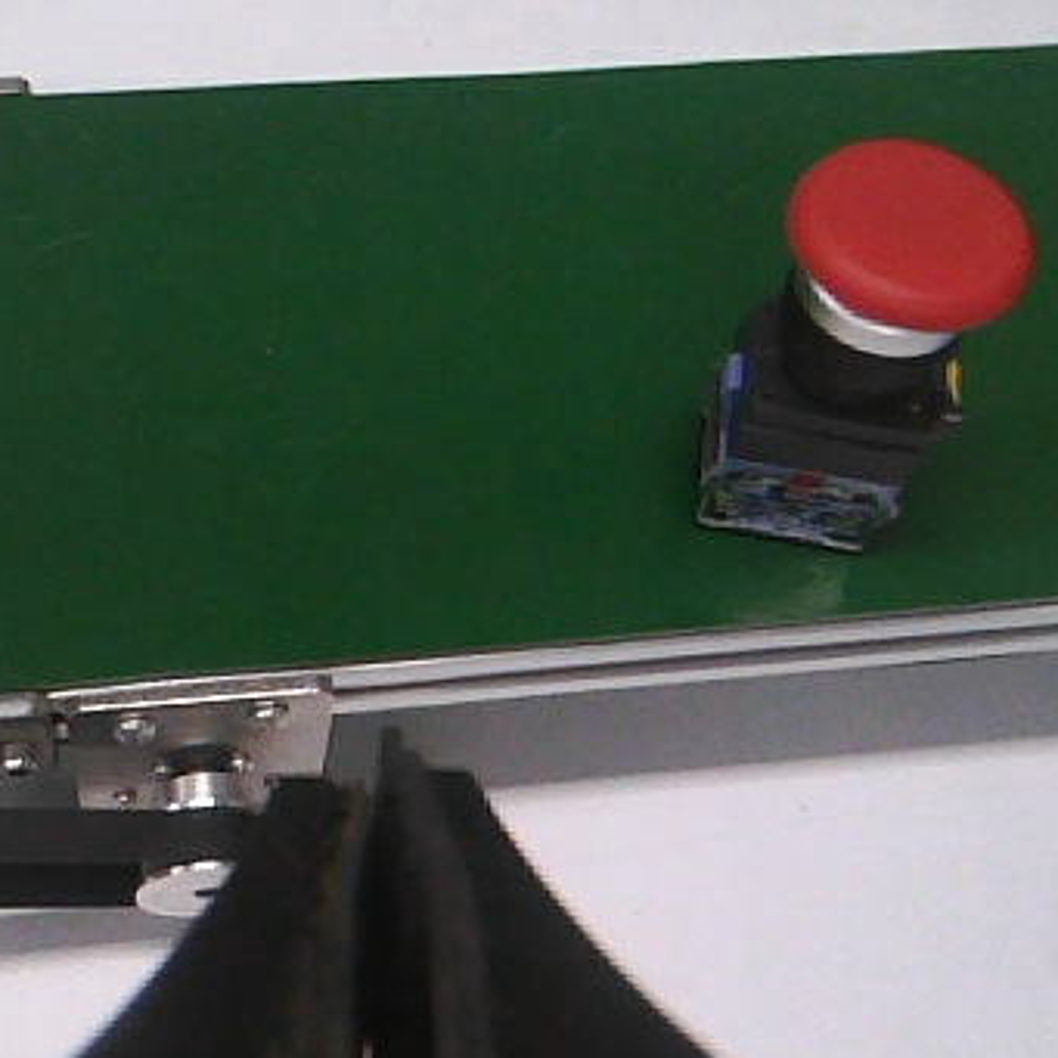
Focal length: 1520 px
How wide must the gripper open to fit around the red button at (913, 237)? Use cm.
3.8cm

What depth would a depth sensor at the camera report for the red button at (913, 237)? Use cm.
23.9cm

